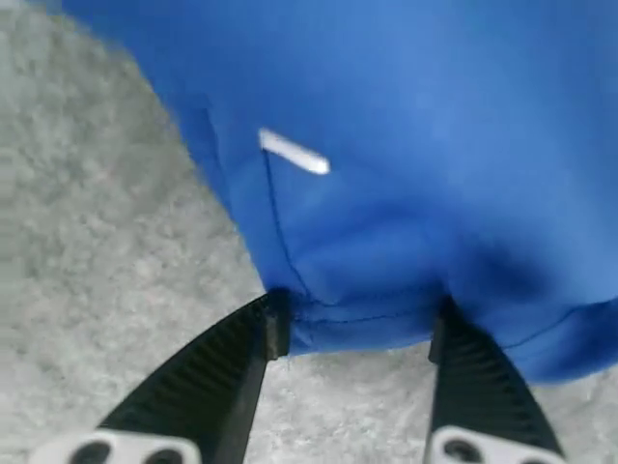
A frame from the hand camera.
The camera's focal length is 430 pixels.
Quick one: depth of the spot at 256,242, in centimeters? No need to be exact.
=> 11 centimeters
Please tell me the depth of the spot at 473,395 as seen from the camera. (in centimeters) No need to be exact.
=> 9 centimeters
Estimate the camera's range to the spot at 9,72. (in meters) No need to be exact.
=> 0.10 meters
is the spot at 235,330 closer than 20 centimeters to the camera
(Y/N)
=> Y
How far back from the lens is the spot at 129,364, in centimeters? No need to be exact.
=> 14 centimeters
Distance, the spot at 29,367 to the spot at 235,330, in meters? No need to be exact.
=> 0.08 meters
